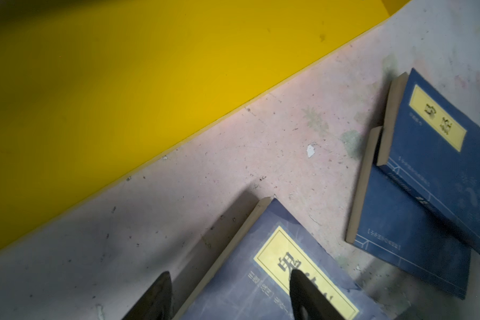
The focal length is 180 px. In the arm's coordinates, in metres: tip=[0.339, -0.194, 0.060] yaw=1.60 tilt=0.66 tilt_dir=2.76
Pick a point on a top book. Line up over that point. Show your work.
Top book: pixel (435, 155)
Spot straight below the gripper: (215, 260)
Gap right in the image ≈ 0.246 m
Gap up in the image ≈ 0.082 m
Image right, in the arm's axes = (cos(yaw), sin(yaw)) = (cos(1.60), sin(1.60)) = (-0.029, 1.000)
Image up, in the arm's axes = (-sin(yaw), cos(yaw)) = (-1.000, -0.029)
Move = gap right × image right + gap up × image up = 0.246 × (-0.029, 1.000) + 0.082 × (-1.000, -0.029) = (-0.089, 0.244) m
New position = tip + move = (0.339, -0.194) + (-0.089, 0.244) = (0.250, 0.050) m
Length of the move = √((-0.089)² + 0.244²) = 0.260 m
Lined up already (within 0.02 m)? 0.260 ≥ 0.02, so no
